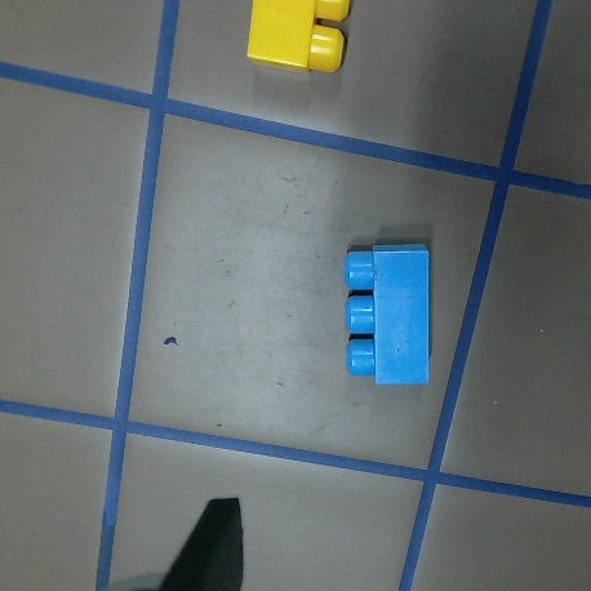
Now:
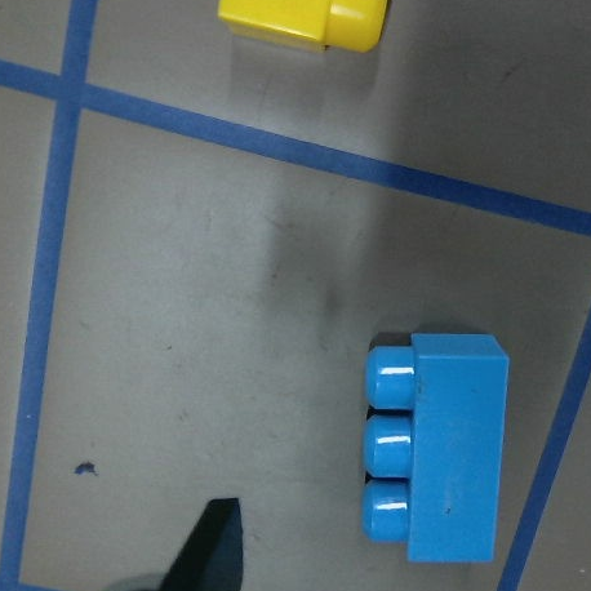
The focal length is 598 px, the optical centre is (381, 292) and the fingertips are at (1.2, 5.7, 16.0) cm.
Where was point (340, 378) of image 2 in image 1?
[329, 276]
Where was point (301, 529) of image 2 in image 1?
[309, 377]
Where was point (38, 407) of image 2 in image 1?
[140, 301]
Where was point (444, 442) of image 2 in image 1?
[392, 307]
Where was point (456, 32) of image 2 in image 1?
[388, 58]
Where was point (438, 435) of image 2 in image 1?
[388, 302]
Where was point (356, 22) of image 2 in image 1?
[326, 55]
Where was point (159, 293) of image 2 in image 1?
[214, 225]
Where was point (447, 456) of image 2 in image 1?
[395, 315]
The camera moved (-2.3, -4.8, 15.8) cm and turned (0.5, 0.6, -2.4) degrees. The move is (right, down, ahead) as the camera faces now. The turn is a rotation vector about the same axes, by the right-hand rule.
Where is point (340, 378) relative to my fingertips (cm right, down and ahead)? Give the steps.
In image 1: (329, 276)
Lens distortion: small
Corrected for the turn = (329, 276) rotated by (-0.5, -0.6, 2.4) degrees = (323, 279)
Parallax in y = 279 - 378 = -99 px
Pixels from centre = 279 - 292 = -13 px
Depth = (focal length * move down - pixels from centre * move ahead) / parallax = (598 * (-4.8) - (-13) * 15.8) / (-99) = (-2870.4 - (-205.4)) / (-99) = -2665 / (-99) = 26.9 cm
Right of the camera = (x - centre x) * depth / focal length = (340 - 381) * 26.9 / 598 = -1.8 cm
Down from the camera = (y - centre y) * depth / focal length = (378 - 292) * 26.9 / 598 = 3.9 cm
From the fingertips = (right, down, depth) - fingertips = (-1.8, 3.9, 26.9) - (1.2, 5.7, 16.0) = (-3.0, -1.8, 10.9) cm
Between the fingers? no
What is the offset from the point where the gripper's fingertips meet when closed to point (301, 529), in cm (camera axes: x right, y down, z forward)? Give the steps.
In image 1: (309, 377)
Lens distortion: small
Corrected for the turn = (309, 377) rotated by (-0.5, -0.6, 2.4) degrees = (299, 379)
Parallax in y = 379 - 529 = -150 px
Pixels from centre = 379 - 292 = 87 px
Depth = (focal length * move down - pixels from centre * move ahead) / parallax = (598 * (-4.8) - 87 * 15.8) / (-150) = (-2870.4 - 1374.6) / (-150) = -4245 / (-150) = 28.3 cm
Right of the camera = (x - centre x) * depth / focal length = (301 - 381) * 28.3 / 598 = -3.8 cm
Down from the camera = (y - centre y) * depth / focal length = (529 - 292) * 28.3 / 598 = 11.2 cm
From the fingertips = (right, down, depth) - fingertips = (-3.8, 11.2, 28.3) - (1.2, 5.7, 16.0) = (-5.0, 5.5, 12.3) cm
Between the fingers? no
